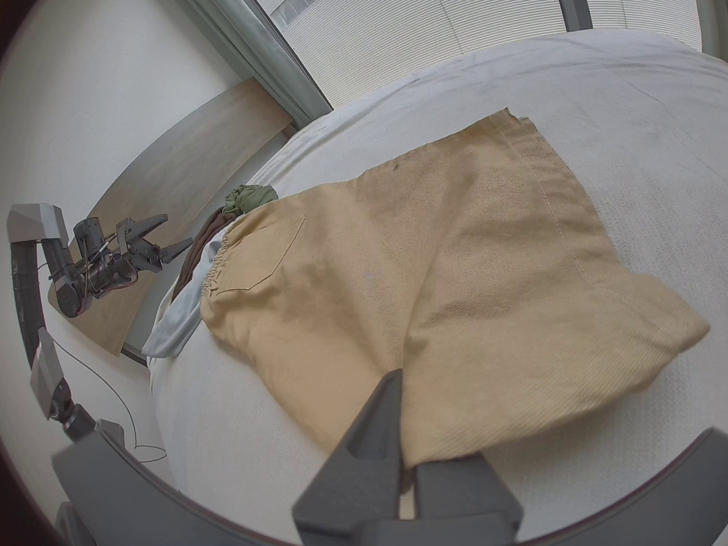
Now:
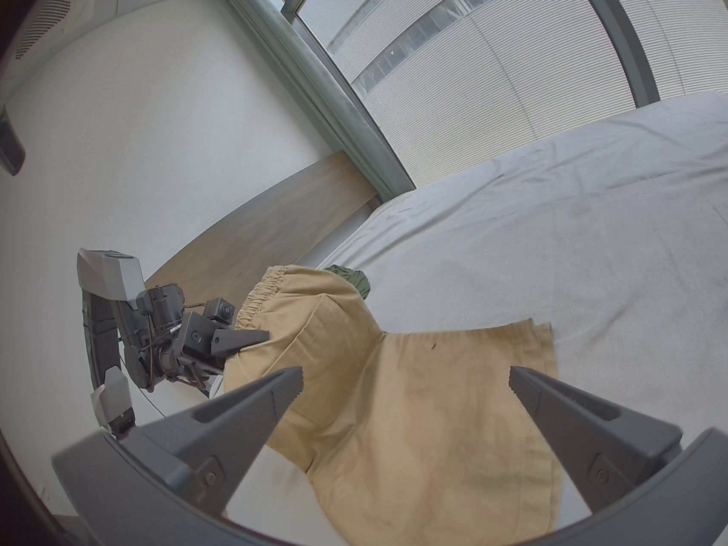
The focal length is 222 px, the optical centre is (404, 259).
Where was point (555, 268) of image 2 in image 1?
[455, 127]
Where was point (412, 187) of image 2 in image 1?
[330, 109]
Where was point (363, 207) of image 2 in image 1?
[277, 136]
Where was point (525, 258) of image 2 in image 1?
[426, 127]
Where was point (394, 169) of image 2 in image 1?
[311, 94]
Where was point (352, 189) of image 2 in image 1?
[264, 117]
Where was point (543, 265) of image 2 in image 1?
[443, 128]
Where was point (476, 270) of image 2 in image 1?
[377, 148]
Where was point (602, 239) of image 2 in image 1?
[506, 102]
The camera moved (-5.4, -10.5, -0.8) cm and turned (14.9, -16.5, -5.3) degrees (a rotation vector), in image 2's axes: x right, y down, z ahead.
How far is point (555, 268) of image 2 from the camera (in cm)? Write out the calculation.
In image 1: (455, 127)
Lens distortion: too large to triangulate
Depth by eye ~ 27.2 cm
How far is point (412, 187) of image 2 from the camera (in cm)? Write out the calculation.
In image 1: (330, 109)
Lens distortion: too large to triangulate
Depth by eye ~ 138.1 cm
